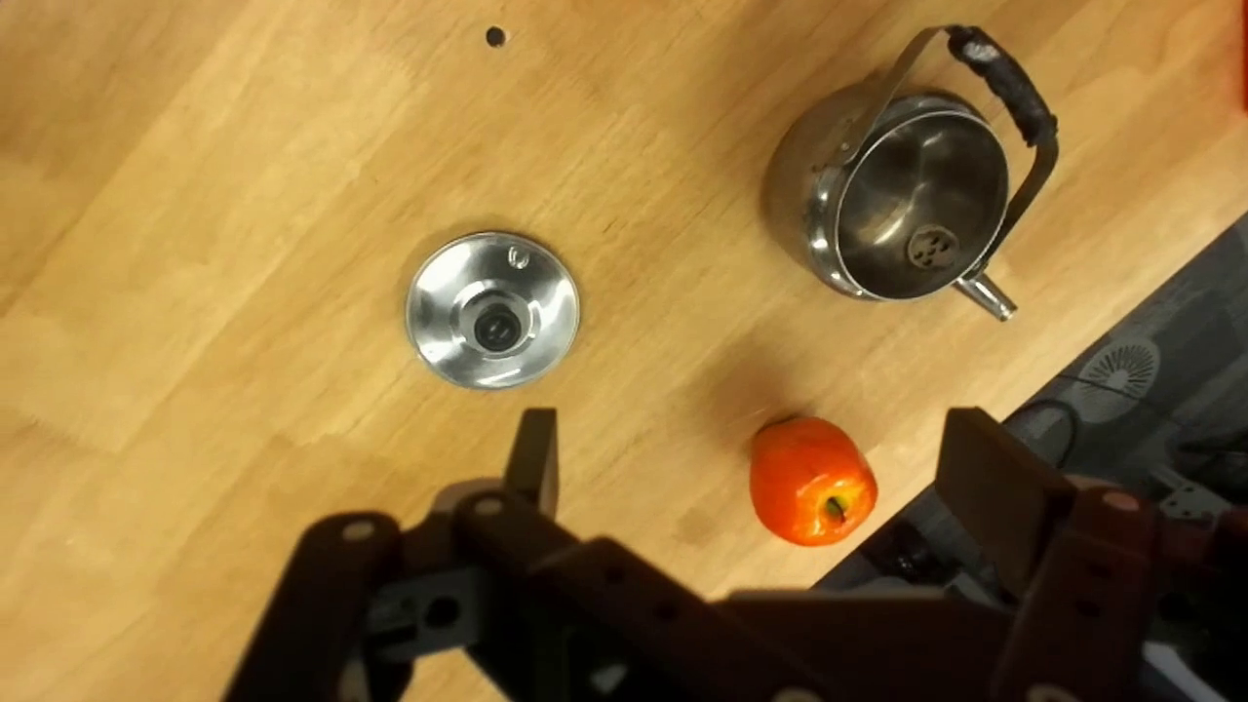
**Question:** If this photo is mirrored horizontally, which side of the teapot will the lid be on, right or left?
**Answer:** Right.

**Question:** Which side of the red apple, left or right from the camera's view, can a gripper come in from sideways with no risk of bumping the lid?
**Answer:** Right.

**Question:** In a list sorted by decreasing x-coordinate, would an object exactly at the image centre come before or after the teapot?
**Answer:** After.

**Question:** Which of the teapot or the red apple survives longer if the picture is cropped downward from its top?
**Answer:** The red apple.

